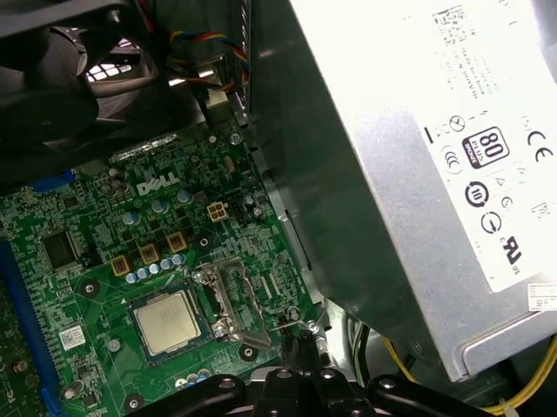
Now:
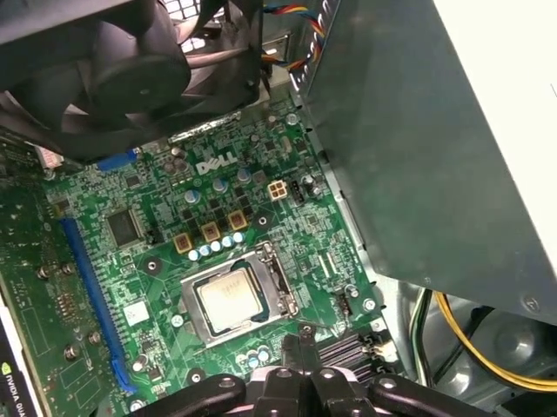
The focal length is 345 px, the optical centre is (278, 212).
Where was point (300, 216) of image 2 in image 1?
[243, 237]
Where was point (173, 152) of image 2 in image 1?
[110, 173]
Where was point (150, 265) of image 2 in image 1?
[88, 288]
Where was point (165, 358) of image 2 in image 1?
[102, 383]
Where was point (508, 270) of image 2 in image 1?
[398, 311]
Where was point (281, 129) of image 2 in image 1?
[224, 148]
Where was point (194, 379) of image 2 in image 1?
[132, 404]
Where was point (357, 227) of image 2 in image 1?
[301, 247]
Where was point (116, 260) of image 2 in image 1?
[52, 283]
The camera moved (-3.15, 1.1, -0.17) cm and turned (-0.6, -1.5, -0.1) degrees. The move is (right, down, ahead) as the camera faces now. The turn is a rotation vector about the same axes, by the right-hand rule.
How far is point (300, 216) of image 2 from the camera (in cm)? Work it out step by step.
Same point in image 1: (243, 237)
Lens distortion: small
With the camera's turn undone = (243, 237) rotated by (0.6, 1.5, 0.1) degrees = (252, 233)
Parallax in x = 252 - 300 = -48 px
Pixels from centre = 252 - 278 = -26 px
Depth = (focal length · move right - pixels from centre · move ahead) / parallax = (345 · (-3.15) - (-26) · (-0.17)) / (-48) = (-1086.75 - 4.42) / (-48) = -1091.17 / (-48) = 22.7 cm
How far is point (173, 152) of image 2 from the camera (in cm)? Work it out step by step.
Same point in image 1: (110, 173)
Lens distortion: small
With the camera's turn undone = (110, 173) rotated by (0.6, 1.5, 0.1) degrees = (121, 170)
Parallax in x = 121 - 173 = -52 px
Pixels from centre = 121 - 278 = -157 px
Depth = (focal length · move right - pixels from centre · move ahead) / parallax = (345 · (-3.15) - (-157) · (-0.17)) / (-52) = (-1086.75 - 26.69) / (-52) = -1113.44 / (-52) = 21.4 cm
